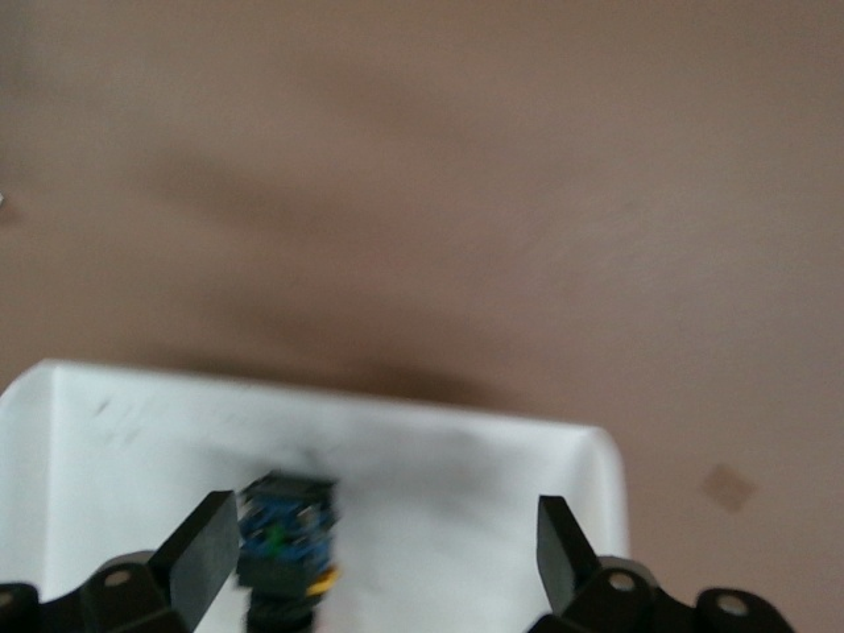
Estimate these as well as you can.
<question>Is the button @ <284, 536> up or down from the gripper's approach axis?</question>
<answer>Down.</answer>
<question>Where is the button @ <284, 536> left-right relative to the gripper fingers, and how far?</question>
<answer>Left by 4.8 cm.</answer>
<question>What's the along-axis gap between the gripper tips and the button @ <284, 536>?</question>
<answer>About 4.6 cm.</answer>
